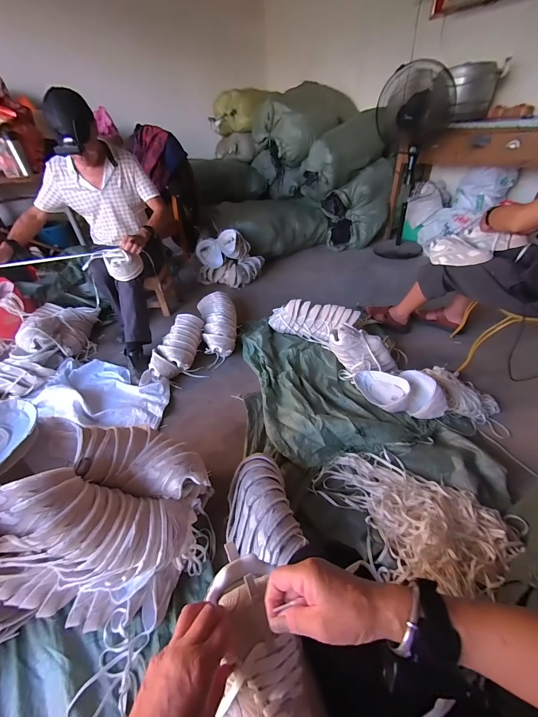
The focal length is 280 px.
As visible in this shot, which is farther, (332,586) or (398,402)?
(398,402)

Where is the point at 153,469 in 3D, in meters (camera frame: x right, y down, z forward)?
(-0.283, 0.272, 0.693)

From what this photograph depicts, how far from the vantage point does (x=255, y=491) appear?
0.75 meters

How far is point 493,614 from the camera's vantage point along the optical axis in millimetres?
261

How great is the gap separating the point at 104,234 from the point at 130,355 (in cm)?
75.3

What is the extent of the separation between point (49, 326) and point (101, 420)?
0.67m

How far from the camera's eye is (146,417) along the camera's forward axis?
1.19m

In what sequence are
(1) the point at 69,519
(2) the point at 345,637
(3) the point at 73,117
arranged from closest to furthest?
(2) the point at 345,637 → (1) the point at 69,519 → (3) the point at 73,117

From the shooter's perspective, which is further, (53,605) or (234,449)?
(234,449)

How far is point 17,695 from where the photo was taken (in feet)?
1.98

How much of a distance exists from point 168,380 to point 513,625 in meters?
1.29

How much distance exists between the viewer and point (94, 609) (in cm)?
64.9

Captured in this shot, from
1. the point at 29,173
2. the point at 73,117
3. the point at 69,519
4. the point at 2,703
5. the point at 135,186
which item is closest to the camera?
the point at 69,519

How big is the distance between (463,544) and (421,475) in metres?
0.24

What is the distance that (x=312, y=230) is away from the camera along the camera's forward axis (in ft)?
8.82

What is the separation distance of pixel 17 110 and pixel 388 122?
239.5 centimetres

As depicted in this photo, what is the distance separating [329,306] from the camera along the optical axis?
4.835 ft

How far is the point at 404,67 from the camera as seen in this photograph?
178.2 cm

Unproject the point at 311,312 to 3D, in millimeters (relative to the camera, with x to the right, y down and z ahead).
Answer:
(228, -242, 1507)

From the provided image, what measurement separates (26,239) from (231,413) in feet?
4.58

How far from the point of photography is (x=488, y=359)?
48.59 inches

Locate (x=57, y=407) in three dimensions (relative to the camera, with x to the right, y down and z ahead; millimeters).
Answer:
(-930, 216, 1247)

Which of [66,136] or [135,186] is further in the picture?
[135,186]
